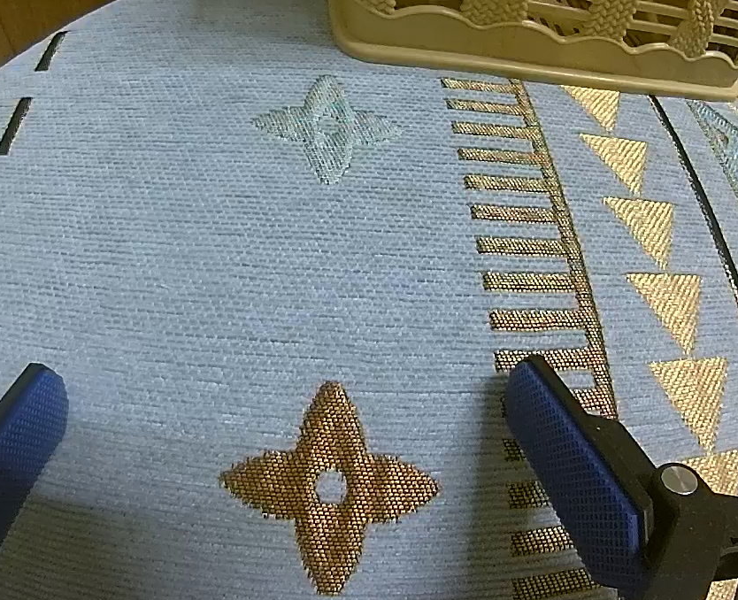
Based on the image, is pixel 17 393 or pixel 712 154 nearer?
pixel 17 393

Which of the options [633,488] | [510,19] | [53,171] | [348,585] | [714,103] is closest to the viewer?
[633,488]

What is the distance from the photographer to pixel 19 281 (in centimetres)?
12.0

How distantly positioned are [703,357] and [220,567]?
0.133m

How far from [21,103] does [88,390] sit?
0.109 m

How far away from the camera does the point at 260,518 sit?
10.5 cm

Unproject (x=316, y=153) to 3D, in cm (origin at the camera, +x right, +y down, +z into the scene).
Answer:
(-1.5, -4.2, 15.0)

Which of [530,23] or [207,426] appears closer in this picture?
[207,426]

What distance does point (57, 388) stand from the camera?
0.336ft

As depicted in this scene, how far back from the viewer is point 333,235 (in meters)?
0.138

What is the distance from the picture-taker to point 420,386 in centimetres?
12.2

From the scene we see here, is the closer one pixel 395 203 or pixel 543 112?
pixel 395 203

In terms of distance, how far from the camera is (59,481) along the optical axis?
0.330 ft

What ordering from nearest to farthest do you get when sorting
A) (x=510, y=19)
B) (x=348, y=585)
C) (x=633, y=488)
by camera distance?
(x=633, y=488), (x=348, y=585), (x=510, y=19)

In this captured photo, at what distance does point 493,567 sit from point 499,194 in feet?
0.324

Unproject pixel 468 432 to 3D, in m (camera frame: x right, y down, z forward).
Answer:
(0.023, 0.030, 0.119)

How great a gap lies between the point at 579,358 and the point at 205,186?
10.8cm

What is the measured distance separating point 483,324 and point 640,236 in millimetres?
62

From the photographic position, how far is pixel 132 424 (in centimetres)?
11.0

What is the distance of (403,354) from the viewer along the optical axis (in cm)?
12.5

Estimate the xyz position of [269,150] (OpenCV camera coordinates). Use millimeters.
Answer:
(-28, -42, 149)

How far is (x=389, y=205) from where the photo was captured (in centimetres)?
14.5

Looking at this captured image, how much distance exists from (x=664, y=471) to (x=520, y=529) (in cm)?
4.3
